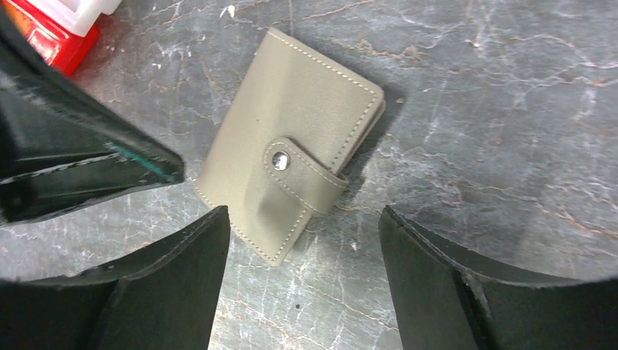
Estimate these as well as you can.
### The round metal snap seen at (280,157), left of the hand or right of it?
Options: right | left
left

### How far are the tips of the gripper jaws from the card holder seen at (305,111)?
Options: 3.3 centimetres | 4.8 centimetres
4.8 centimetres

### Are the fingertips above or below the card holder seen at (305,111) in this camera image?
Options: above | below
below

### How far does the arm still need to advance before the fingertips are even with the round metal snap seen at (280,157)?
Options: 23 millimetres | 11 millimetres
23 millimetres

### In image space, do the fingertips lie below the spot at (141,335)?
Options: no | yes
no

